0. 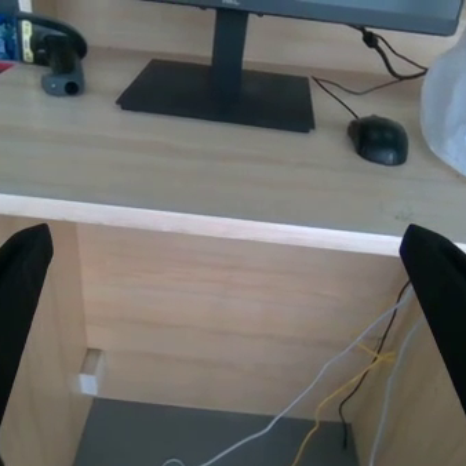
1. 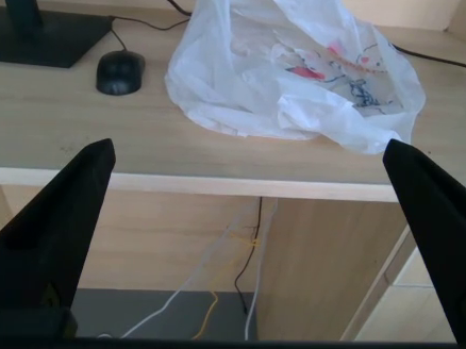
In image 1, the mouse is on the left.
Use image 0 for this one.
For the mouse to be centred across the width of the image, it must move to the left.
